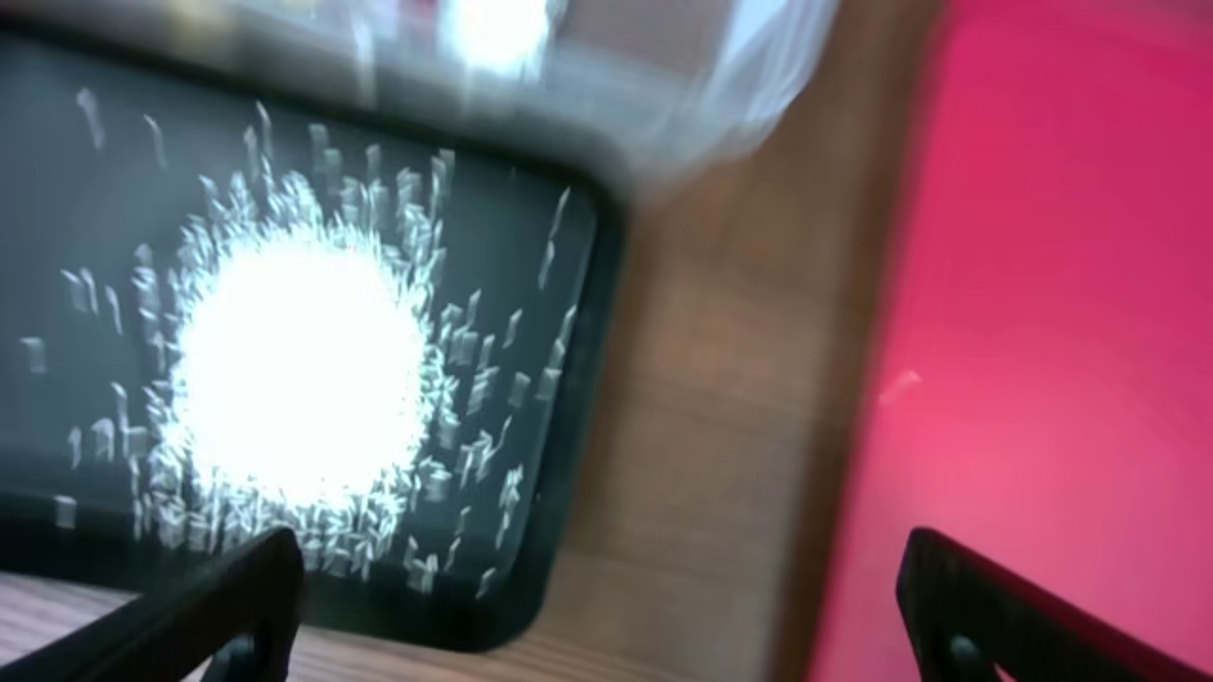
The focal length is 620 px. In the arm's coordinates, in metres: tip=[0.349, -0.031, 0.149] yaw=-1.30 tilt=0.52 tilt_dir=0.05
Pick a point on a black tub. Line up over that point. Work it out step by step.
Black tub: pixel (580, 381)
Where the gripper would land: (558, 444)
Error right in the picture ≈ 0.008 m
Error up in the picture ≈ 0.026 m
Picture right, in the arm's axes = (cos(yaw), sin(yaw)) = (cos(-1.30), sin(-1.30)) = (0.267, -0.964)
Picture up, in the arm's axes = (-sin(yaw), cos(yaw)) = (0.964, 0.267)
Move = error right × picture right + error up × picture up = 0.008 × (0.267, -0.964) + 0.026 × (0.964, 0.267) = (0.027, -0.001) m
Target = tip + move = (0.349, -0.031) + (0.027, -0.001) = (0.376, -0.032) m
Distance to move = √(0.027² + (-0.001)²) = 0.027 m
Lined up before the move (within 0.02 m)? 0.027 ≥ 0.02, so no
